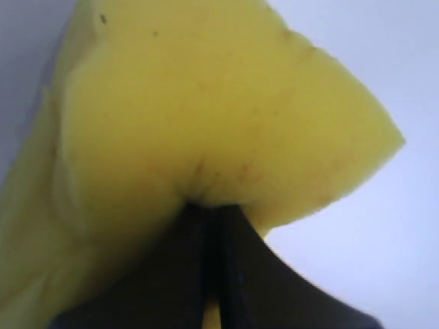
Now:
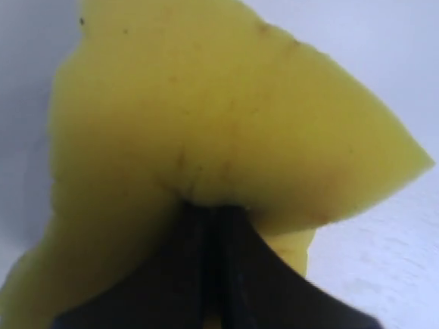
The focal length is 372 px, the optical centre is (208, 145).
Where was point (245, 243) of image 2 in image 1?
on the gripper
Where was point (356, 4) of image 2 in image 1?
out of view
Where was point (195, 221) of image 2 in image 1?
on the gripper
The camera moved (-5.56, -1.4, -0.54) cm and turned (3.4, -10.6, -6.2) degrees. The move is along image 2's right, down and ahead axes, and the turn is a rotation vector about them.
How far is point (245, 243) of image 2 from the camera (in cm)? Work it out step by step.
In image 1: it moves with the camera, so can't triangulate
Depth ≈ 8.9 cm
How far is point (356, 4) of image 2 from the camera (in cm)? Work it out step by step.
In image 1: out of view, so can't triangulate
Depth ≈ 15.0 cm
